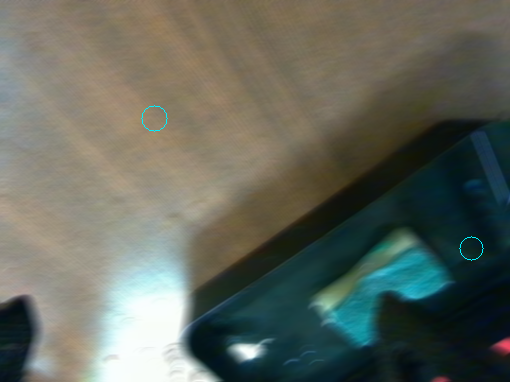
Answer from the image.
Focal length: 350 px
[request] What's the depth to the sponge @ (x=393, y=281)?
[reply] ~10.6 in
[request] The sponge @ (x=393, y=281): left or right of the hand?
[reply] Right
